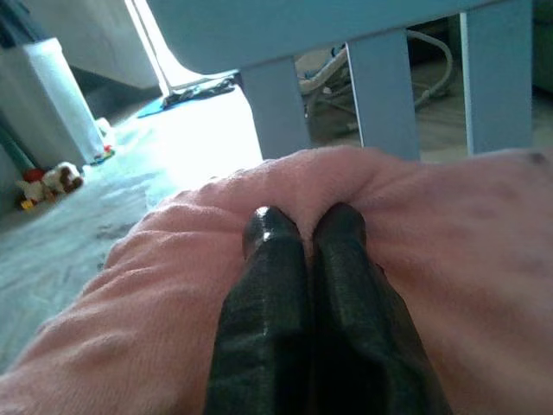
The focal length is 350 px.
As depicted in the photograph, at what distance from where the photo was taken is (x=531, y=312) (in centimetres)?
8.0

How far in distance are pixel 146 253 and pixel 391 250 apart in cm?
8.2

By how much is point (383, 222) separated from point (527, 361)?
49mm

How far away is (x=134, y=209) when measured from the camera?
45.14 inches

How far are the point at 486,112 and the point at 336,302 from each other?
28.8cm

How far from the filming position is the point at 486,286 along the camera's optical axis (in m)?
0.088

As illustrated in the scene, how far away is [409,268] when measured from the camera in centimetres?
9.7

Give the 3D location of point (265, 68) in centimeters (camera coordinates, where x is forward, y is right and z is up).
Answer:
(28.9, -1.3, 11.7)

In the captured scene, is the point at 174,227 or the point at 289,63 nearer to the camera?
the point at 174,227

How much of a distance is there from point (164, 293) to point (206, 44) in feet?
0.790

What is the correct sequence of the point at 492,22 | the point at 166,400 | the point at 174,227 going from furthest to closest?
1. the point at 492,22
2. the point at 174,227
3. the point at 166,400

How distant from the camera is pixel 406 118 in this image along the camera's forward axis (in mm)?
296

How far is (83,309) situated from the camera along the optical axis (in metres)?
0.105

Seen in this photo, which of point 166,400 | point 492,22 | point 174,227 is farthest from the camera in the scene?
point 492,22

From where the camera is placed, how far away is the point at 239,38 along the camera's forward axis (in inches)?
10.89

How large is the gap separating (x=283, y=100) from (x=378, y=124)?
0.083m

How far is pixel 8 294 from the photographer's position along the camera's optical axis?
0.944 meters

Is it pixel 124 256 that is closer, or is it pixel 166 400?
pixel 166 400

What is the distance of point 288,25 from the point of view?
0.885 feet

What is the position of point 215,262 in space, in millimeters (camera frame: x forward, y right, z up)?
(108, -20, -16)

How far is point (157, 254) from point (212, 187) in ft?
0.116

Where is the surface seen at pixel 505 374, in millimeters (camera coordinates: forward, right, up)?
(73, 47, -34)

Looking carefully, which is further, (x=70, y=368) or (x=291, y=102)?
(x=291, y=102)
